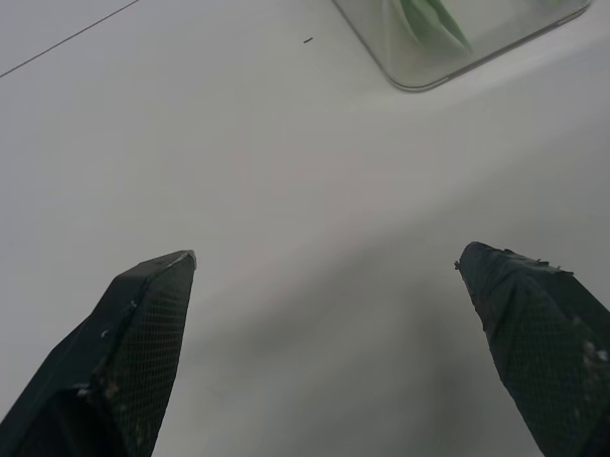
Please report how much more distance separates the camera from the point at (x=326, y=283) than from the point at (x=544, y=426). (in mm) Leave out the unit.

68

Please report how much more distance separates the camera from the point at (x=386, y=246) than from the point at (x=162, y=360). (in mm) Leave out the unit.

66

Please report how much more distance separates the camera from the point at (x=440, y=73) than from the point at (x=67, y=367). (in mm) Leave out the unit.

115

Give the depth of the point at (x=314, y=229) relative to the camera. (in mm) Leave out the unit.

152

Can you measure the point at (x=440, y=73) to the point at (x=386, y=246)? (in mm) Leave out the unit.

87

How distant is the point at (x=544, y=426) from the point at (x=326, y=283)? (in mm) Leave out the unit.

78

